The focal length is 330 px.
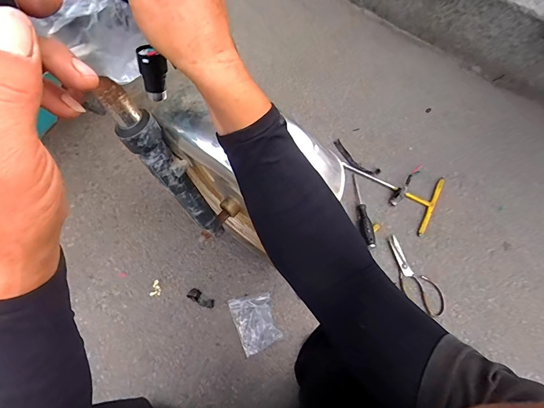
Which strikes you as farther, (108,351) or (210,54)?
(108,351)

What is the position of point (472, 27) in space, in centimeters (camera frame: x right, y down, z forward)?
(56.7, -50.8, 102.2)

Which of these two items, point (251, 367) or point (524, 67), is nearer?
point (251, 367)

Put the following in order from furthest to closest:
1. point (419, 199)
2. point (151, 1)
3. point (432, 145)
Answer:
point (432, 145), point (419, 199), point (151, 1)

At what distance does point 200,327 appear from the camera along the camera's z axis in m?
0.755

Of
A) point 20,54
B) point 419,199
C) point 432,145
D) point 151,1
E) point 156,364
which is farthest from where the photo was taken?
point 432,145

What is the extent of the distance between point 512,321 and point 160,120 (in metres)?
0.908

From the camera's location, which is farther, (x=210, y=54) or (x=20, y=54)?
(x=210, y=54)

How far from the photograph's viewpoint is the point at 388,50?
1.154 meters

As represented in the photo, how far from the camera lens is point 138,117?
0.392m

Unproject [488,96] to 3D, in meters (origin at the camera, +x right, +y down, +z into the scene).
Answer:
(0.708, -0.358, 1.187)

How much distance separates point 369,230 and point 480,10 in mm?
708

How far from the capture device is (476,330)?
0.818 m

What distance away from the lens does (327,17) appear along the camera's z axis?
109.5cm

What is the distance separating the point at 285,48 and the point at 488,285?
862mm

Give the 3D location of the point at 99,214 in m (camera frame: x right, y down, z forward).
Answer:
(-0.451, 0.026, 0.825)

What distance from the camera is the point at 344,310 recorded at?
31.5 cm

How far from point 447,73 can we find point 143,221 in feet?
3.548

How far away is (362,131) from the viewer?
992mm

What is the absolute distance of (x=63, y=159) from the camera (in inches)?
33.79

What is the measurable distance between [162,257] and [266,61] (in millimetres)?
667

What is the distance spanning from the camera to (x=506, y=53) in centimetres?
106.8

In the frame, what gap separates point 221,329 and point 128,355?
21.7 centimetres
